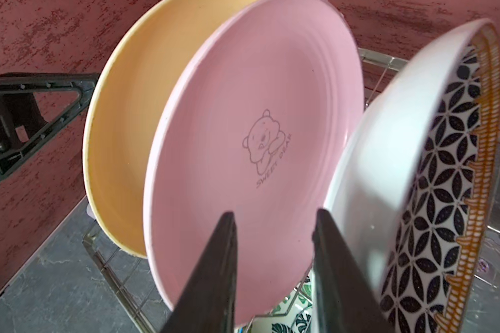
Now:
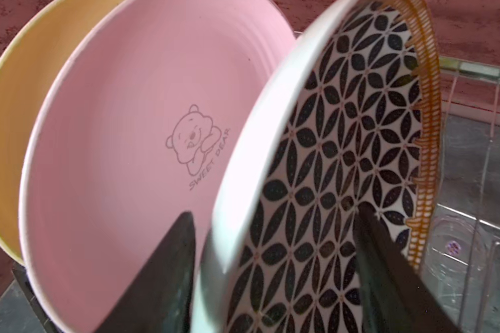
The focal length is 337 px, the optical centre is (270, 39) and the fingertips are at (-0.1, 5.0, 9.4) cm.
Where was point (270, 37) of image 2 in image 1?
[334, 52]
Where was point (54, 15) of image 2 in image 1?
[155, 19]
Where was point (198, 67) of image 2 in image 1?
[274, 74]
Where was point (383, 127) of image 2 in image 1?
[440, 149]
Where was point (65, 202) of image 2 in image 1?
[172, 188]
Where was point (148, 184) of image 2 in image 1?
[224, 179]
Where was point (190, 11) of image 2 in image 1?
[277, 24]
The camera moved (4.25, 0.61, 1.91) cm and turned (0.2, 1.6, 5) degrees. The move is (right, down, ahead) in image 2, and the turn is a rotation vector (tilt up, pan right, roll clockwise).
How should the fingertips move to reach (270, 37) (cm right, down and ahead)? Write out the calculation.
Match in image 1: (334, 52)
Lens distortion: small
With the camera's turn undone = (334, 52) rotated by (-0.2, -1.6, -5) degrees = (325, 48)
Disparity in x = 325 - 270 = 55 px
Pixels from centre = 325 - 270 = 55 px
Depth = (focal length × move right - pixels from centre × move ahead) / disparity = (337 × 4.25 - 55 × 1.91) / 55 = (1432.25 - 105.05) / 55 = 1327.2 / 55 = 24.1 cm
Right of the camera = (x - centre x) × depth / focal length = (270 - 270) × 24.1 / 337 = 0.0 cm
Down from the camera = (y - centre y) × depth / focal length = (37 - 39) × 24.1 / 337 = -0.1 cm
Offset = (right, down, depth) - fingertips = (0.0, -0.1, 24.1) - (-0.1, 5.0, 9.4) = (0.1, -5.1, 14.7) cm
Is that point where the fingertips would close? no
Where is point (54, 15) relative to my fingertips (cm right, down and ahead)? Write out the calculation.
Match in image 1: (155, 19)
Lens distortion: small
With the camera's turn undone = (155, 19) rotated by (-0.2, -1.6, -5) degrees = (143, 31)
Disparity in x = 143 - 54 = 89 px
Pixels from centre = 143 - 270 = -127 px
Depth = (focal length × move right - pixels from centre × move ahead) / disparity = (337 × 4.25 - (-127) × 1.91) / 89 = (1432.25 - (-242.57)) / 89 = 1674.82 / 89 = 18.8 cm
Right of the camera = (x - centre x) × depth / focal length = (54 - 270) × 18.8 / 337 = -12.0 cm
Down from the camera = (y - centre y) × depth / focal length = (15 - 39) × 18.8 / 337 = -1.3 cm
Offset = (right, down, depth) - fingertips = (-12.0, -1.3, 18.8) - (-0.1, 5.0, 9.4) = (-11.9, -6.3, 9.4) cm
Is that point where the fingertips would close? no
